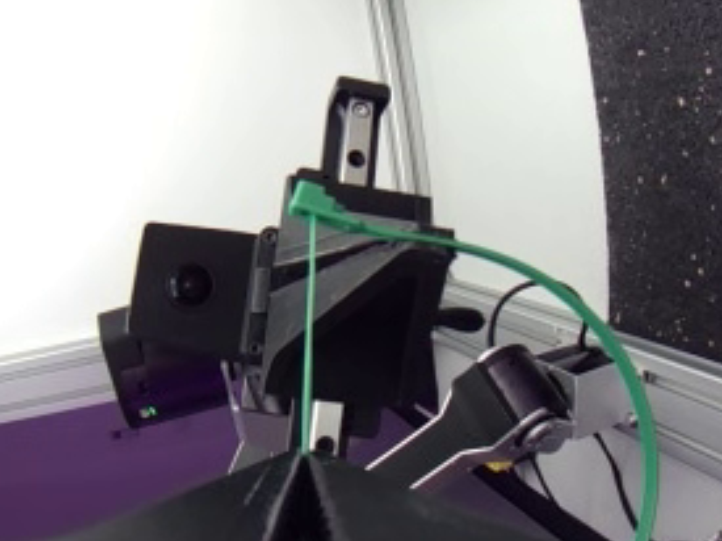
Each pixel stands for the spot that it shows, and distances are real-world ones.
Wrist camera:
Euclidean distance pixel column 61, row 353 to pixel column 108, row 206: 19.4 centimetres
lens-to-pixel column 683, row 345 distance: 42.4 centimetres
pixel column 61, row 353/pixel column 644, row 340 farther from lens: Pixel column 61, row 353
